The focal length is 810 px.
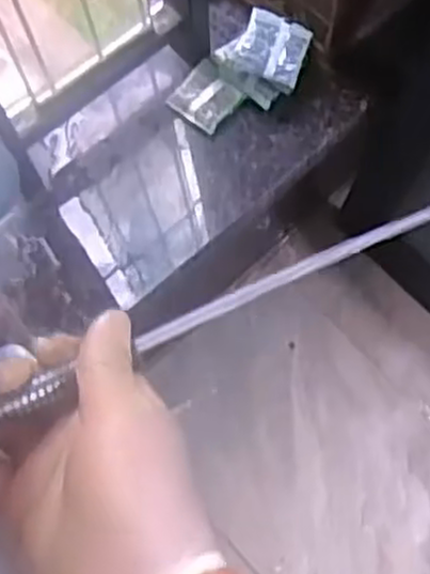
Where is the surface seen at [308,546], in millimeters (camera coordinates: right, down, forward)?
(115, 314, 1006)

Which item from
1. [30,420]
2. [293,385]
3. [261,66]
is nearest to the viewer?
[30,420]

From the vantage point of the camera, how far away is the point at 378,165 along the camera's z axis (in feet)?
3.283

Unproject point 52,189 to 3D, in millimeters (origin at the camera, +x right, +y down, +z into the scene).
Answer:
(-174, -105, 876)

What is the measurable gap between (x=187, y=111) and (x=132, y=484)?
63.2 centimetres

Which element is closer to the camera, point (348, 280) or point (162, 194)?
point (162, 194)

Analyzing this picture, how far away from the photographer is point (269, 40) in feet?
2.751

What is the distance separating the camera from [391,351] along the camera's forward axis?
3.513 ft

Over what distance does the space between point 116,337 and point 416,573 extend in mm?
779

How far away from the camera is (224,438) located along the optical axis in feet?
3.499

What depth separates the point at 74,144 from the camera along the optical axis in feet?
2.973

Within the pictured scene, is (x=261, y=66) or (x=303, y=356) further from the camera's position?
(x=303, y=356)

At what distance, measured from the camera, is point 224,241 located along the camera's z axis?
0.861 metres

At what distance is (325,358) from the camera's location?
1071 millimetres

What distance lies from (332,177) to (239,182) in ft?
0.992

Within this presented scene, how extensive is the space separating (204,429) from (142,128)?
0.402 meters

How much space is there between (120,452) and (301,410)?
768 millimetres

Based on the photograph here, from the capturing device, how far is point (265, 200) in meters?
0.869

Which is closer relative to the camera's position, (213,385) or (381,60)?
(381,60)

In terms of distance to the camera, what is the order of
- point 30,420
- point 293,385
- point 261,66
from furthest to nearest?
point 293,385 > point 261,66 > point 30,420

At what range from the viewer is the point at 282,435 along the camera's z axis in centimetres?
105.2

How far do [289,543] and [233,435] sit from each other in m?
0.149

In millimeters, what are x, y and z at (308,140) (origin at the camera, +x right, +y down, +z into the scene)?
(104, -163, 887)
